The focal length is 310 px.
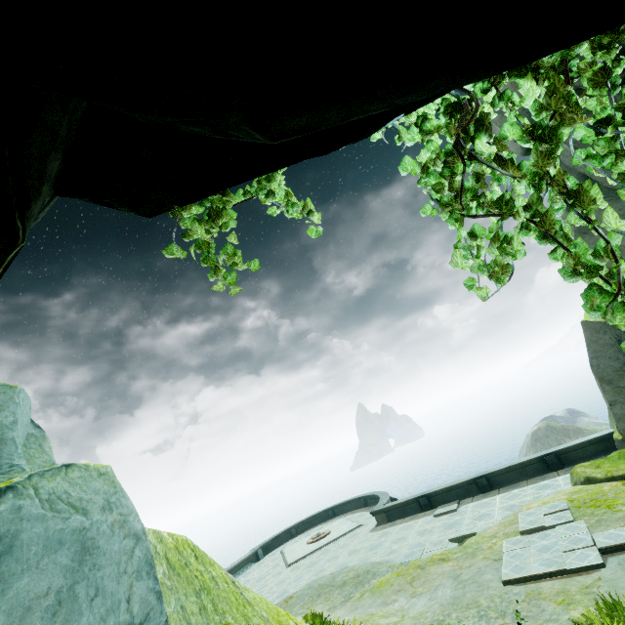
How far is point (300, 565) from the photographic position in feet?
63.8

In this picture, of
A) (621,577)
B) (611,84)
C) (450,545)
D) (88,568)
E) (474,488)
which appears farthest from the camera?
(474,488)

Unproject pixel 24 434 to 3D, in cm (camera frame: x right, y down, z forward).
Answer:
(-280, 118, 304)

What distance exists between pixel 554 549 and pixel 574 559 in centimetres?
80

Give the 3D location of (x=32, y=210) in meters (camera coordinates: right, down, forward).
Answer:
(-1.47, -0.54, 1.65)

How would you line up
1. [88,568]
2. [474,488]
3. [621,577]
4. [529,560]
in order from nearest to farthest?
[88,568] < [621,577] < [529,560] < [474,488]

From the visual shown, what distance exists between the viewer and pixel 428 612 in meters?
8.48

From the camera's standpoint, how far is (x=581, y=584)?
7.11 metres

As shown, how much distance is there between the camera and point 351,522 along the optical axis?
77.6 feet

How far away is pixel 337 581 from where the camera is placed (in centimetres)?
1328

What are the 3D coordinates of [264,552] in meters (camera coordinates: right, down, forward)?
(-4.05, 20.07, 26.16)

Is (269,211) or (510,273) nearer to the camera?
(510,273)

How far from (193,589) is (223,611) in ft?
1.72

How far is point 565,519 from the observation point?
31.6 ft

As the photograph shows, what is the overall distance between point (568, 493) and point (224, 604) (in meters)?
13.1

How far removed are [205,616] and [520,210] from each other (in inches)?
241

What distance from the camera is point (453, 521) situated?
1553cm

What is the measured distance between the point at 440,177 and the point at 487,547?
12845 millimetres

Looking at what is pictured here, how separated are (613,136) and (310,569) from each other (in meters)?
22.6

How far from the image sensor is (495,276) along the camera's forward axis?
8.11ft

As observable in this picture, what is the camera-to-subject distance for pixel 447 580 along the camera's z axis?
965cm

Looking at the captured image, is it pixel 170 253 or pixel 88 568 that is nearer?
pixel 88 568
